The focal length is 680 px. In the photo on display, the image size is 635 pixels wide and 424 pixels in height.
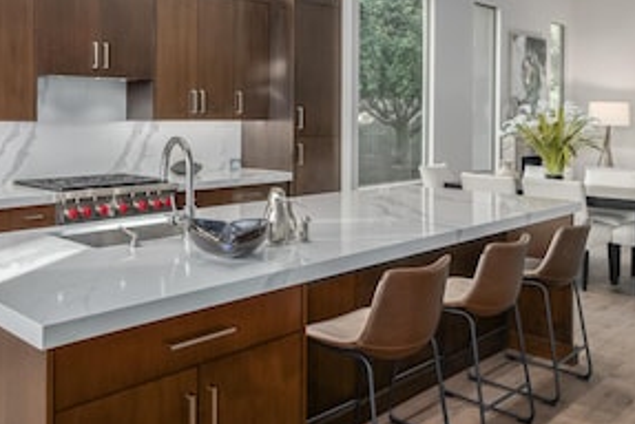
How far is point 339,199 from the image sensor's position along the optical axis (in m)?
3.56

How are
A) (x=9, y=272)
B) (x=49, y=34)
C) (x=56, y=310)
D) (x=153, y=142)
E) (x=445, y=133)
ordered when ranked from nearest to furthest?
(x=56, y=310)
(x=9, y=272)
(x=49, y=34)
(x=153, y=142)
(x=445, y=133)

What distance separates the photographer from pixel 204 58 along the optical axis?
15.4ft

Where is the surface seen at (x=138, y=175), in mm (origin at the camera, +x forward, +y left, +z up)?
(4599, 1252, 258)

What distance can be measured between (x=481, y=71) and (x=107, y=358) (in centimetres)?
775

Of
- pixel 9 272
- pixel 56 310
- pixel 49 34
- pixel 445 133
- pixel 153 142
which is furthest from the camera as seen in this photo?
pixel 445 133

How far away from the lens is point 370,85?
22.6ft

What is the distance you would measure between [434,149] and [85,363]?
655 cm

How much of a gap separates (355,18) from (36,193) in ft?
10.3

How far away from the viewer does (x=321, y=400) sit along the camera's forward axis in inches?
112

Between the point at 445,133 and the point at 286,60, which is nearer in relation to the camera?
the point at 286,60

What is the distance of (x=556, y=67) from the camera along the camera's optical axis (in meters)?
10.5

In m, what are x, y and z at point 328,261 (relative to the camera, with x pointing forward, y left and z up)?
(2.13, -0.02, -0.14)

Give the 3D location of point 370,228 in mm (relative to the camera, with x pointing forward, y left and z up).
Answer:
(2698, -193, -51)

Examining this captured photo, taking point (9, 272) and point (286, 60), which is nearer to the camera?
point (9, 272)

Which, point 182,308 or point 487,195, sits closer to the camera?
point 182,308

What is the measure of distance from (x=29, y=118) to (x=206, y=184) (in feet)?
4.13

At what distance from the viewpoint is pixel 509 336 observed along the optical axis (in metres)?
4.00

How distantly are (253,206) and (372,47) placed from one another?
4155 millimetres

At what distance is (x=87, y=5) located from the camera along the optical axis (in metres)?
3.92

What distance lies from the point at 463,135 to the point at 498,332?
15.1ft

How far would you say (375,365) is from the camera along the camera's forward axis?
3.03 metres

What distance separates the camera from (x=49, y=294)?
161 centimetres
